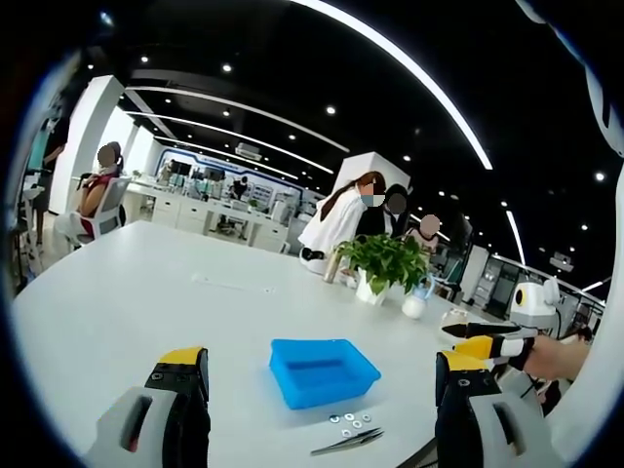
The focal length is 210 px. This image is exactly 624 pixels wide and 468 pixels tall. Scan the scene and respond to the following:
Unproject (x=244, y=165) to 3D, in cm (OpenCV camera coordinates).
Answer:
(-211.7, -229.4, 473.0)

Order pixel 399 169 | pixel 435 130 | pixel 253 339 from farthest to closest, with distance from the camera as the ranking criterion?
1. pixel 399 169
2. pixel 435 130
3. pixel 253 339

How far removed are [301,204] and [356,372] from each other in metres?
5.187

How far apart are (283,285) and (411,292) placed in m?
0.562

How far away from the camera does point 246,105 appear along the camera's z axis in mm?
2623

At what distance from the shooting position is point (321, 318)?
59.0cm

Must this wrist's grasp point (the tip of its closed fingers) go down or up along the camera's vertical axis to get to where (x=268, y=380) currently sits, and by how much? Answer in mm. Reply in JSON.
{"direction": "down", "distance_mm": 154}

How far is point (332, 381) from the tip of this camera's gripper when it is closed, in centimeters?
28.2

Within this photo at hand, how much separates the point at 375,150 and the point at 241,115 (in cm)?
261.4

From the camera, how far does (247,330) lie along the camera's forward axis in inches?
15.91

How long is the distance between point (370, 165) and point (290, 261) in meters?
2.472

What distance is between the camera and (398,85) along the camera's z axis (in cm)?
151.6

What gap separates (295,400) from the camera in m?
0.232

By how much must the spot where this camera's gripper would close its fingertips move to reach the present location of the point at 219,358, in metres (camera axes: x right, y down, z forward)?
(-0.185, 0.123, 0.172)

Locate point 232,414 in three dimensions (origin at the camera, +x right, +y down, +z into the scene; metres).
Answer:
(-0.124, 0.217, 0.191)

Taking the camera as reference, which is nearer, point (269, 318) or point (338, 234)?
point (269, 318)

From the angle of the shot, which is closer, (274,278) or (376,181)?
(274,278)

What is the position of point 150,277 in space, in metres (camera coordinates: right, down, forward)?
(-0.467, 0.065, 0.400)

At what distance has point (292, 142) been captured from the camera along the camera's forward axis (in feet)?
12.999

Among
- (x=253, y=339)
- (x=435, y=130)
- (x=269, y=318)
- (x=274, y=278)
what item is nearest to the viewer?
(x=253, y=339)

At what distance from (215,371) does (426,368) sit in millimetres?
507

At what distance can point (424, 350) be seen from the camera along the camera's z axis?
556mm

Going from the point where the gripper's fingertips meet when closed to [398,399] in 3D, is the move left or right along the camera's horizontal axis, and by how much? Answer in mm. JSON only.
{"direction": "right", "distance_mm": 141}

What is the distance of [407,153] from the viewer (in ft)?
9.127

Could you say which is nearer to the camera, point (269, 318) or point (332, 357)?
point (332, 357)

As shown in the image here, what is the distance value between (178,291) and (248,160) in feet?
17.234

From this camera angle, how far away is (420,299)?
32.01 inches
